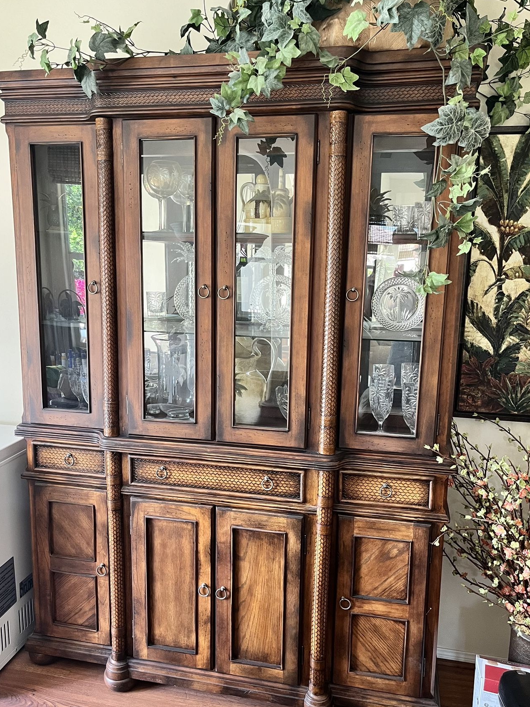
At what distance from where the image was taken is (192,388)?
6.33 feet

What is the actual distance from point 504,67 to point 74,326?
5.51ft

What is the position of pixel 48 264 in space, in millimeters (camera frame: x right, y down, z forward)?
(-763, -314, 2018)

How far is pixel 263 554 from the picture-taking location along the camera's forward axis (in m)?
1.92

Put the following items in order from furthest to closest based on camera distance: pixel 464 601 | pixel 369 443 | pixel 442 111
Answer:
1. pixel 464 601
2. pixel 369 443
3. pixel 442 111

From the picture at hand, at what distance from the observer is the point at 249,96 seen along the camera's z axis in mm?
1698

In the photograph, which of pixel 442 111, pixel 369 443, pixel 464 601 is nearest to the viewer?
pixel 442 111

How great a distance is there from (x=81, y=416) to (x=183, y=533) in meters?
0.55

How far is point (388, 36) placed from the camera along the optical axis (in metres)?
1.65

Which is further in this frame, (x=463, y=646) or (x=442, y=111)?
(x=463, y=646)

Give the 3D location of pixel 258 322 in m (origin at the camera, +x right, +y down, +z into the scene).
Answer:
(-0.02, -0.10, 1.86)

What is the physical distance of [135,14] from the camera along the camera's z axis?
7.22 feet

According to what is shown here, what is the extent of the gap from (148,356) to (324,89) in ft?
3.27

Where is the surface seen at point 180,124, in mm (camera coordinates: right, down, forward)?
(-263, -712, 1789)

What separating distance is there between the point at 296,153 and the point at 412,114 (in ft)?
1.14

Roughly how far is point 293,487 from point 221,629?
0.60 m

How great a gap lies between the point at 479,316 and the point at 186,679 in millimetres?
1697

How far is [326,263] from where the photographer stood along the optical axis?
5.76 feet

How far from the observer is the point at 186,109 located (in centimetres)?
177

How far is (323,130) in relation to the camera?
5.58 ft

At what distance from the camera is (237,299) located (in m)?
1.84

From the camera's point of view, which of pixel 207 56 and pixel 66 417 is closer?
pixel 207 56

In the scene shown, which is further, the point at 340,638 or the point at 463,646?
the point at 463,646
